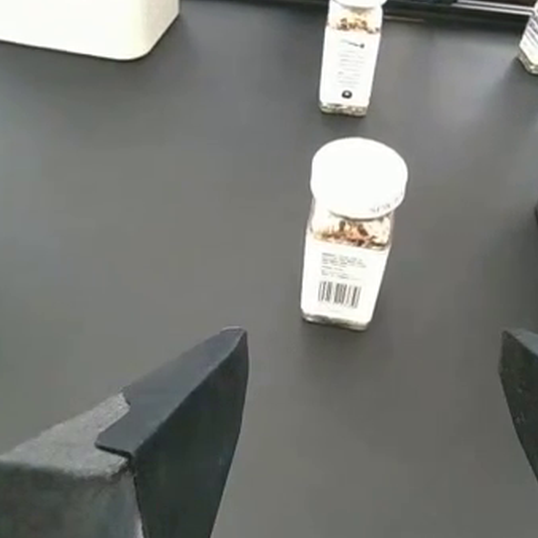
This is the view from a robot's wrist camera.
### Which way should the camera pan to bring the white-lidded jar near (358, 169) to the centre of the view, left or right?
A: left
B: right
B

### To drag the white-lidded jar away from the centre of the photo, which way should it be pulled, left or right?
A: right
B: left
A

